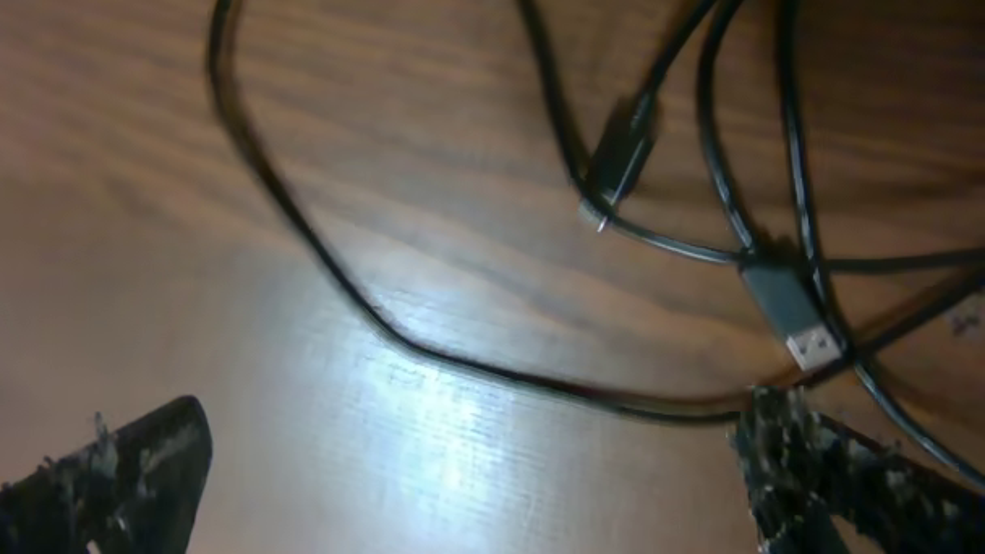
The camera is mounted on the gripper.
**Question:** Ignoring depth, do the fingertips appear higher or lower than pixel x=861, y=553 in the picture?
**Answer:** In the picture, the fingertips appear higher than pixel x=861, y=553.

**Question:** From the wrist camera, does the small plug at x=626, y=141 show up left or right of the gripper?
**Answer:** Right.

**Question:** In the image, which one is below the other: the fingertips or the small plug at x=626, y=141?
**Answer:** In the image, the fingertips are below the small plug at x=626, y=141.

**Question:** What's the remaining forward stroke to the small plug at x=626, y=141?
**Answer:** 99 millimeters more.

